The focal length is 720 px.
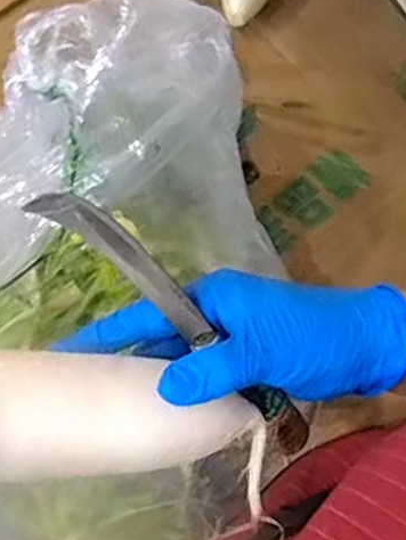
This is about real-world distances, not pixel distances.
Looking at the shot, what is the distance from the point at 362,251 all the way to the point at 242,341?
0.30 m

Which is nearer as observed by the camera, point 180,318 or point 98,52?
point 180,318

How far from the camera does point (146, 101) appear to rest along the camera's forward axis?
457 millimetres

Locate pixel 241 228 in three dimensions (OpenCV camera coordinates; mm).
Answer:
(26, -29, 503)

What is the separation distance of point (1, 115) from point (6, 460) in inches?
11.14

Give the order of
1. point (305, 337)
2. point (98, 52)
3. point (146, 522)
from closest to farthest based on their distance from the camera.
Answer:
point (305, 337) < point (98, 52) < point (146, 522)

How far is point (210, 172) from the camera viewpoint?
487mm

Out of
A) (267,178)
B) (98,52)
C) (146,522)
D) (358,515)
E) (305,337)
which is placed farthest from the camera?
(267,178)

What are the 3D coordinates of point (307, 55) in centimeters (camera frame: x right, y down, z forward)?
(9.6, -19.7, 67.3)

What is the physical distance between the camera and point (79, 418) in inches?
12.17

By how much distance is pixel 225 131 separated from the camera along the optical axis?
0.48 m

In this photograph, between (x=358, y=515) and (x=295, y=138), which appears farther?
(x=295, y=138)

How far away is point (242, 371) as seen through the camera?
326mm

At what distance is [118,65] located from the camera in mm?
442

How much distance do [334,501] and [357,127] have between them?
1.380 ft

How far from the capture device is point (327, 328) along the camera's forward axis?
1.154 feet

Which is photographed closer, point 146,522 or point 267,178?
point 146,522

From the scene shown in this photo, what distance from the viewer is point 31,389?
0.30 meters

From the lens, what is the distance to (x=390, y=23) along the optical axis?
67.2 centimetres

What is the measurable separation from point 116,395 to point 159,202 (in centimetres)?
19.1

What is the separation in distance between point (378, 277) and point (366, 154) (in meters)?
0.11

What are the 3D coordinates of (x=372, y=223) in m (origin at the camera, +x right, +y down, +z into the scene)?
(0.143, -0.039, 0.617)

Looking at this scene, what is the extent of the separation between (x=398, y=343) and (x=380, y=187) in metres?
0.29
